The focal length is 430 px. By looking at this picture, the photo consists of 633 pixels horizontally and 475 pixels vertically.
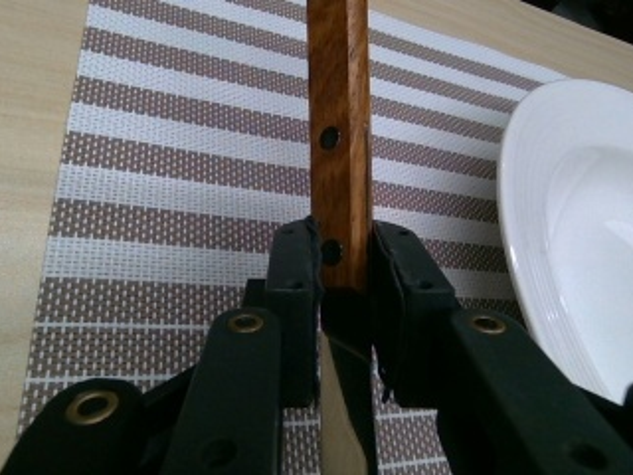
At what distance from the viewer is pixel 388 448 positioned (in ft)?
0.395

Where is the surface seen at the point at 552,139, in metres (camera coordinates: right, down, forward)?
(0.092, -0.038, 0.169)

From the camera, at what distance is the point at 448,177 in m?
0.182

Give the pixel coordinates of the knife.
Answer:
(339, 127)

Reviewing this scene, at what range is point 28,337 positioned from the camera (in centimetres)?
9.8

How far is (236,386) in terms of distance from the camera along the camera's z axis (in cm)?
5.6

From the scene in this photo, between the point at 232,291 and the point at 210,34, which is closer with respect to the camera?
the point at 232,291

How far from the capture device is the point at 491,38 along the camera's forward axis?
0.841ft

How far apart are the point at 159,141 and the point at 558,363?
5.10 inches

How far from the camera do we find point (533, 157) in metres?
0.156

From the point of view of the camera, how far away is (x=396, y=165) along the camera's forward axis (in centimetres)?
17.3

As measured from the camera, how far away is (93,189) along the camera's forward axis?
0.393ft

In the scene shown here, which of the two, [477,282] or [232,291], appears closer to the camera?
[232,291]

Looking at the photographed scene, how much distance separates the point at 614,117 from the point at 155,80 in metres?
0.196

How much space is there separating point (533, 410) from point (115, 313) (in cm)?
9.5

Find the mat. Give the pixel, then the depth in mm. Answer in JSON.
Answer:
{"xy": [184, 179], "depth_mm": 133}

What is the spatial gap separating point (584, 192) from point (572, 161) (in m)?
0.021

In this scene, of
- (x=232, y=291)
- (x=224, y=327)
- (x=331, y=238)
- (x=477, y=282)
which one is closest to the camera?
(x=224, y=327)

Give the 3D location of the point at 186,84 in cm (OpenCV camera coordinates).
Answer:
(-4.6, -5.4, 15.0)
